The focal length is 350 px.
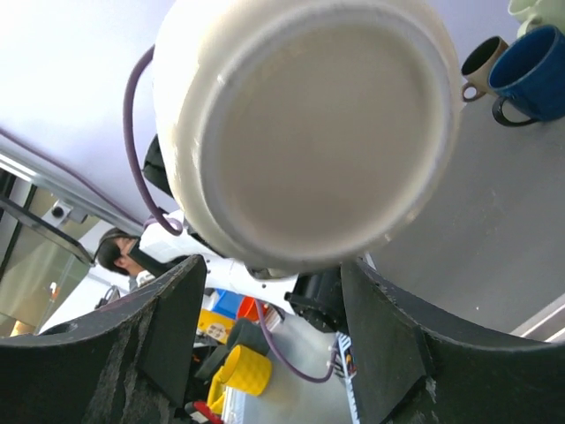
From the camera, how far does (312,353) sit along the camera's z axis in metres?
0.667

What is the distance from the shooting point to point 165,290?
10.1 centimetres

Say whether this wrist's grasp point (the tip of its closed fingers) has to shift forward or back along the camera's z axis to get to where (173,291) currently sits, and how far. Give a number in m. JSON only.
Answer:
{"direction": "back", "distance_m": 0.048}

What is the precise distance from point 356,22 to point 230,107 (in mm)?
33

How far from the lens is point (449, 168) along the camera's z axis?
0.589m

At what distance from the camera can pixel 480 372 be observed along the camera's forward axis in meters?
0.049

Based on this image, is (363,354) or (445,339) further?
(363,354)

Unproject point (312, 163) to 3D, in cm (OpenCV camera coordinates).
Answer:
(0.8, -1.3, 9.1)

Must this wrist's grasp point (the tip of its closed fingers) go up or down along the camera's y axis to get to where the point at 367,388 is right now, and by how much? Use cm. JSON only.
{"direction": "down", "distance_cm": 3.3}

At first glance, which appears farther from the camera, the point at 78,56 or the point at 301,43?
the point at 78,56

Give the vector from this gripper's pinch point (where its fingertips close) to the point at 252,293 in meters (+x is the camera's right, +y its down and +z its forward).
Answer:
(-0.043, 0.101, 0.383)

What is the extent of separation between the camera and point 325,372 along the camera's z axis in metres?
0.599

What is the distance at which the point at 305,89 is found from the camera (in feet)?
0.263

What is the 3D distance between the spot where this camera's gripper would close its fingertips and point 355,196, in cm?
6.2

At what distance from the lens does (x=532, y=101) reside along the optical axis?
1.394ft

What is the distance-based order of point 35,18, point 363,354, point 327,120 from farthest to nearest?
point 35,18 > point 363,354 > point 327,120

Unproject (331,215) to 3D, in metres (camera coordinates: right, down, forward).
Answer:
(0.014, 0.000, 0.099)

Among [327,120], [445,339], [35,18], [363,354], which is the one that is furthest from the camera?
[35,18]

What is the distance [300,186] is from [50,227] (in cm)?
74.5

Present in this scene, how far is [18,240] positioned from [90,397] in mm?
4301

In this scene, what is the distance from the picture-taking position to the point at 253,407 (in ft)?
2.490

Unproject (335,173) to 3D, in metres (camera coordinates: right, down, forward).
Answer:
(0.014, -0.011, 0.093)

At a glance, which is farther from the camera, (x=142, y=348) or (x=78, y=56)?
(x=78, y=56)

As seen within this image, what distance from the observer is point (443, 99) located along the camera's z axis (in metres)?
0.089

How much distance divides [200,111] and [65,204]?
0.839 meters

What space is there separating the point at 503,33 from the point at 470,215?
0.380 metres

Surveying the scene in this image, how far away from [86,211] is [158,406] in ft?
2.668
